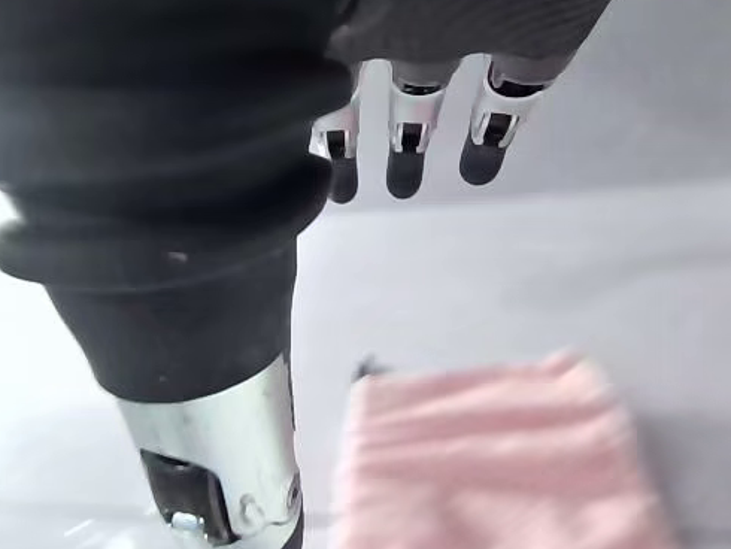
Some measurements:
depth of the surface at <409, 135> relative to the surface at <135, 35>, how much more
13.5 centimeters

I need the actual distance from the surface at <415, 105> to the surface at <272, 548>, not the on-screen one.
13.8 centimeters

More than 10 centimeters between the camera and the surface at <220, 537>? Reply YES or NO.
NO

Is the surface at <272, 548> more distant from the camera than 6 centimeters? Reply YES or NO.
YES

Checking: how far is the surface at <415, 105> from my camera right now?
15.8 centimeters

What's the depth of the surface at <226, 361> in this frame?
6.9 centimeters

